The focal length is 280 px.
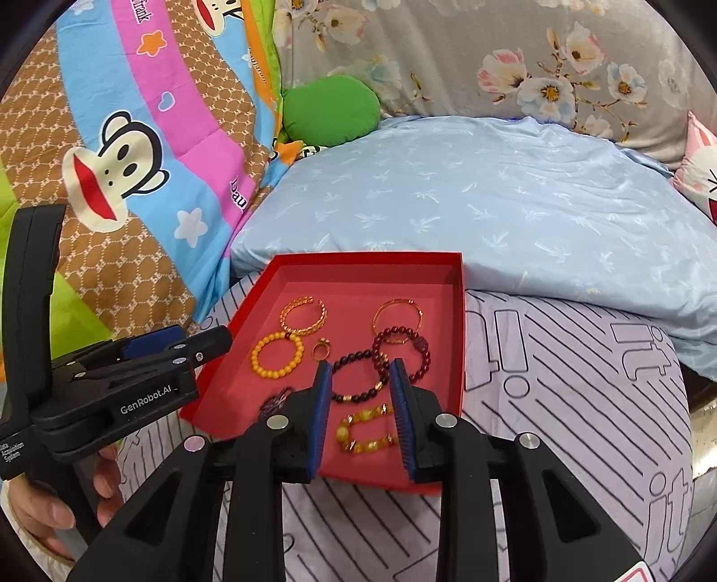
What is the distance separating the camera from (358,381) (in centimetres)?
25.9

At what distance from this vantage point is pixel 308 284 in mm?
373

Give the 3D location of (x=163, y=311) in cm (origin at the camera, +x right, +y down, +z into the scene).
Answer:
(-27.7, 1.5, 32.1)

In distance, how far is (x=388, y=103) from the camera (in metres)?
0.83

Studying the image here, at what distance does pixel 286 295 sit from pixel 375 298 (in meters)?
0.12

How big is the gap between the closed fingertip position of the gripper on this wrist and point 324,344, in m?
0.17

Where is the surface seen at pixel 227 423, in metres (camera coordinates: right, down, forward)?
(-0.138, 0.128, 0.247)

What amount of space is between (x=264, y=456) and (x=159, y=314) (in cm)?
35.8

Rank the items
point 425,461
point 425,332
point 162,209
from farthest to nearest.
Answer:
point 162,209, point 425,332, point 425,461

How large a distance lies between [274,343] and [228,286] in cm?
19.3

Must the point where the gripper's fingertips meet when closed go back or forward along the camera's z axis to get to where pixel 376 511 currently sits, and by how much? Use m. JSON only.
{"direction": "forward", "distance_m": 0.040}

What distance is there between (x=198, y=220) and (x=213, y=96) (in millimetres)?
301

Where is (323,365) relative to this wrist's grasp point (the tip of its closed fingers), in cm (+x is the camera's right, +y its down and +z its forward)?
(-1.7, -0.9, -1.4)

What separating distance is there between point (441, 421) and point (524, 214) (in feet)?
1.26

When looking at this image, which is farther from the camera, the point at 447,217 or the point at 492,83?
the point at 492,83

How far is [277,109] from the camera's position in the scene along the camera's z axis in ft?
2.17

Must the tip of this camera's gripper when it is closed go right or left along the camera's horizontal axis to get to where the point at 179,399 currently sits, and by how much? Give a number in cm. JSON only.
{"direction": "left", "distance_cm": 8.3}

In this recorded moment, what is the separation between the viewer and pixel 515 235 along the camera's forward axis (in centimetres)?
31.7

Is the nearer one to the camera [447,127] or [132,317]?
[132,317]

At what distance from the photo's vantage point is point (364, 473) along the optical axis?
0.19 metres

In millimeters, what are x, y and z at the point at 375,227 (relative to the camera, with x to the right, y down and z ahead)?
(22, -103, 377)

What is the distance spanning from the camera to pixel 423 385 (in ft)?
0.79

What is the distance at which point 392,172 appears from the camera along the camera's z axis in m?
0.52

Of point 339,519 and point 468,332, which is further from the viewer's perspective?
point 468,332

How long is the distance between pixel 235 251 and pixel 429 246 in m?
0.32

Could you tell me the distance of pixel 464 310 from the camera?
0.761 feet

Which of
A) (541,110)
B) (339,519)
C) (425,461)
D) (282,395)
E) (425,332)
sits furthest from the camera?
(541,110)
